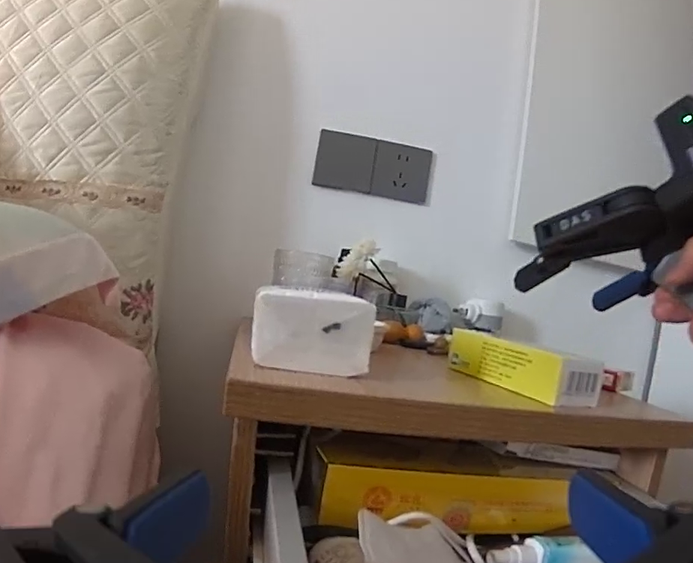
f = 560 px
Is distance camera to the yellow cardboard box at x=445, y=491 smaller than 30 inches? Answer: yep
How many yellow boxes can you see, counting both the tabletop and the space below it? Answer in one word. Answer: Two
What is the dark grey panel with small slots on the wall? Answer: It is an electrical wall socket.
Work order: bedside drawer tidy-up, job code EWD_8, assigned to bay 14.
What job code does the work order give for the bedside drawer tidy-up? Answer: EWD_8
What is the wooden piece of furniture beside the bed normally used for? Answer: It is normally used to keep small belongings within easy reach of the bed.
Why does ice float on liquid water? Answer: Ice floats because it is less dense than liquid water.
